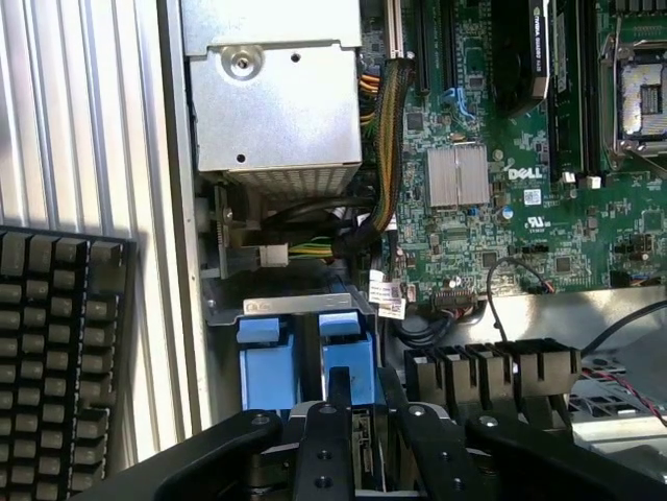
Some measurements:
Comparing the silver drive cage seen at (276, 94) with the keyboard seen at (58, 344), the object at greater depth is the keyboard.
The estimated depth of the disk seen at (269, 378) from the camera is 16.9 cm.
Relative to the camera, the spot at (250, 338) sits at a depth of 16.4 cm.
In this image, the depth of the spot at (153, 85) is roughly 31.7 cm.
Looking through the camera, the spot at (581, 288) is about 31.8 cm away.
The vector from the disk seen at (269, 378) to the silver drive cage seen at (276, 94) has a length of 11.3 cm.
